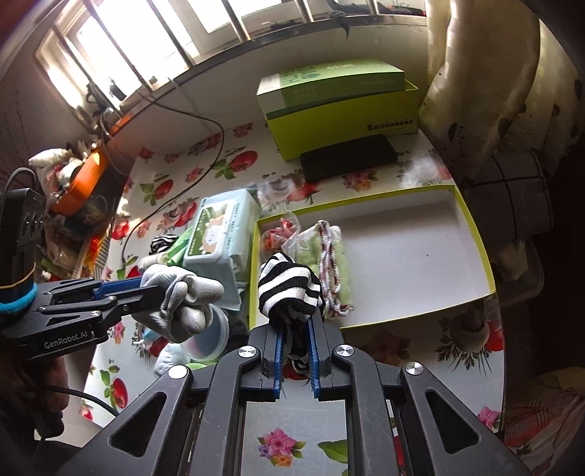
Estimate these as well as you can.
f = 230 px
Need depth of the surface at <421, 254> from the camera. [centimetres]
About 24.3cm from the camera.
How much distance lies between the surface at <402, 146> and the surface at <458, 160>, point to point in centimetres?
About 15.5cm.
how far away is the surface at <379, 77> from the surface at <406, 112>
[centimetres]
It's about 8.9cm.
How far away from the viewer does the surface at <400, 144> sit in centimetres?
Roughly 34.3cm from the viewpoint.
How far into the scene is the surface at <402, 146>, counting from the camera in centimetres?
Maybe 33.8cm.
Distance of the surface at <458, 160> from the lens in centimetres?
Somewhere near 35.3cm.
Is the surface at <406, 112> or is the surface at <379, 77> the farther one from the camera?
The more distant is the surface at <406, 112>.
